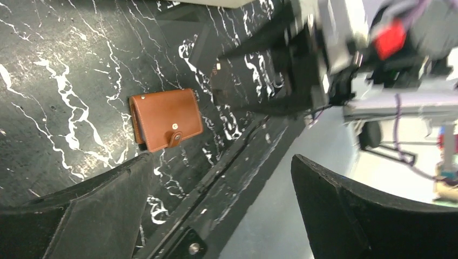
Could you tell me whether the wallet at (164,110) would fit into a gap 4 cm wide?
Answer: no
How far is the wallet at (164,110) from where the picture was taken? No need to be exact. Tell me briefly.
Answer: Maybe 35 cm.
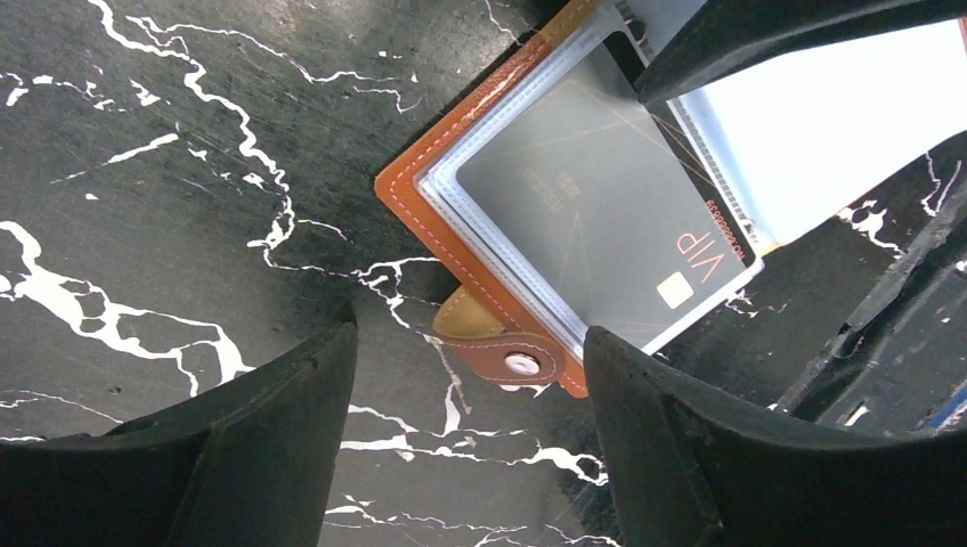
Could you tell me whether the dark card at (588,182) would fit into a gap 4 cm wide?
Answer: no
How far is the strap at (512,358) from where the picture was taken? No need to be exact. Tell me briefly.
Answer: Maybe 13 cm.
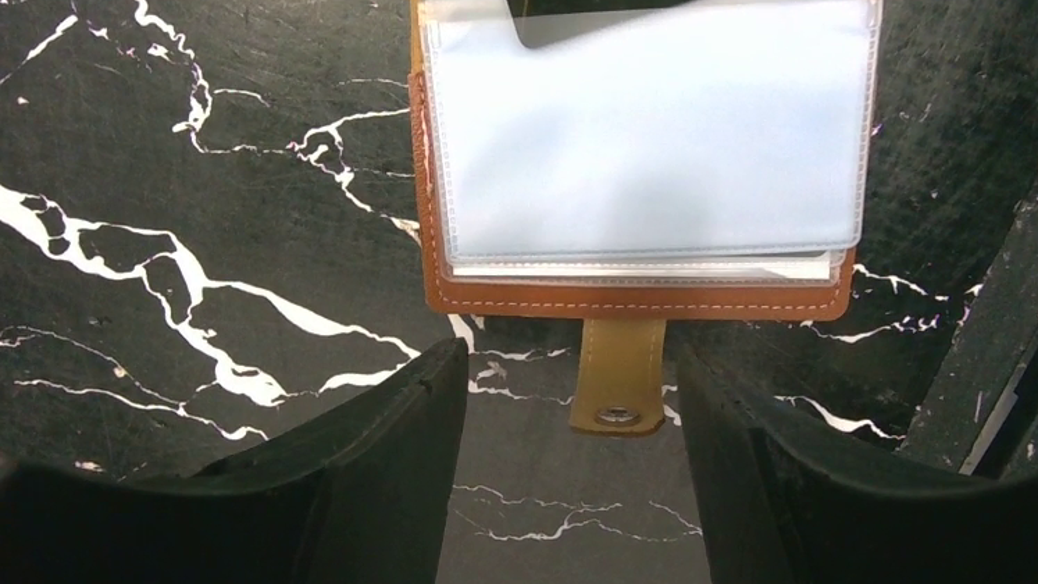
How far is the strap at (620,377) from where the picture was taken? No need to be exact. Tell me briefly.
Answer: Maybe 14 cm.
